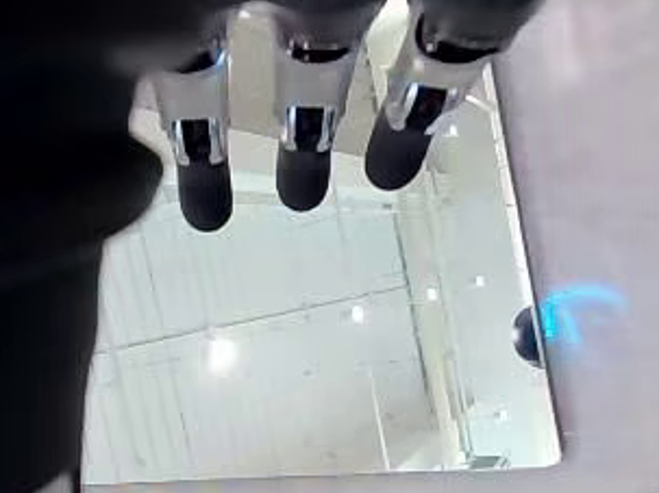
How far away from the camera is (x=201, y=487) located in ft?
1.814

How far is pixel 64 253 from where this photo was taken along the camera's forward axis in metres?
0.058

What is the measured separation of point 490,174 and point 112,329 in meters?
0.345

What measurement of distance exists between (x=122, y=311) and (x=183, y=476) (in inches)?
6.31

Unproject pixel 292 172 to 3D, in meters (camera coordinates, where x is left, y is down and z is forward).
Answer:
(0.011, -0.020, 0.193)

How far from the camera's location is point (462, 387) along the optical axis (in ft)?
1.490

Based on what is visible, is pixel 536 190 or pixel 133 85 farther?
pixel 536 190

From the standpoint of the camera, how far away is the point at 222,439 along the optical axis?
0.540 metres

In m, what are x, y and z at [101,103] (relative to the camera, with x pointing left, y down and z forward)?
(0.020, -0.013, 0.059)

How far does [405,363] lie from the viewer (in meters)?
0.472

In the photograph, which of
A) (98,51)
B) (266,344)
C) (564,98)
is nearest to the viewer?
(98,51)

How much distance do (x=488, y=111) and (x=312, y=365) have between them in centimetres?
21.0

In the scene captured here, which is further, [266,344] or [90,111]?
[266,344]

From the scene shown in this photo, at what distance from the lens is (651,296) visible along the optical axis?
0.406 meters

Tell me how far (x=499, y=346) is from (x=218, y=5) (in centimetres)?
40.3

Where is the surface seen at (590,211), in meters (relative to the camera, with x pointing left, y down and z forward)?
(-0.149, -0.017, 0.421)

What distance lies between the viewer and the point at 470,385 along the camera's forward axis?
0.452 meters

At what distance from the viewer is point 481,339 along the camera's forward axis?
0.449 m

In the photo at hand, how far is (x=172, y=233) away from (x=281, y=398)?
0.543 feet

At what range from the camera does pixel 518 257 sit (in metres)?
0.438

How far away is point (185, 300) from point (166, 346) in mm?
49

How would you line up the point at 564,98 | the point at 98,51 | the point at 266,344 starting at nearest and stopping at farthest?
the point at 98,51
the point at 564,98
the point at 266,344
